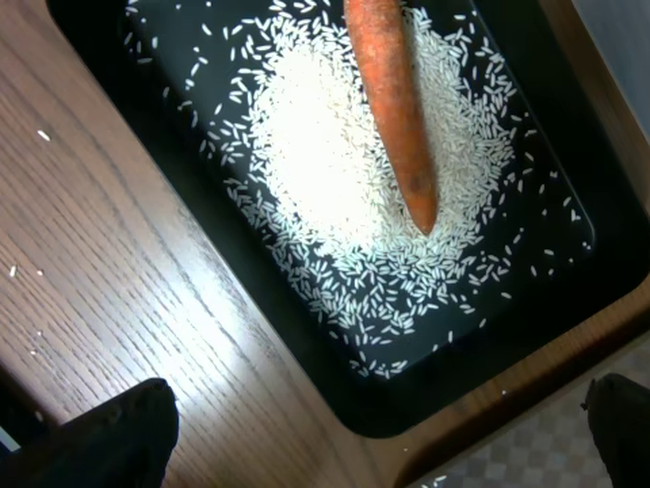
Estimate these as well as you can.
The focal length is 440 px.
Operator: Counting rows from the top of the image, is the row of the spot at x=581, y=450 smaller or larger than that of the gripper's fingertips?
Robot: larger
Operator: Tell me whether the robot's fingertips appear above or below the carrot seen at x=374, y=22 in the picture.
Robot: below
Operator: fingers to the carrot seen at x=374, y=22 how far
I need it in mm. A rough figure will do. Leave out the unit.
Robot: 175
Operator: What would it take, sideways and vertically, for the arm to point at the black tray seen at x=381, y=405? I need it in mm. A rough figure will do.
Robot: right by 1, down by 121
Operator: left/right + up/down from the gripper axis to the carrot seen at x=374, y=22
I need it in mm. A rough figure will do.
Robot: left by 2, up by 75
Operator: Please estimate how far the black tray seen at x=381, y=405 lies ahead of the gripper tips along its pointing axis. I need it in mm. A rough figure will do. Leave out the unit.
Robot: 114
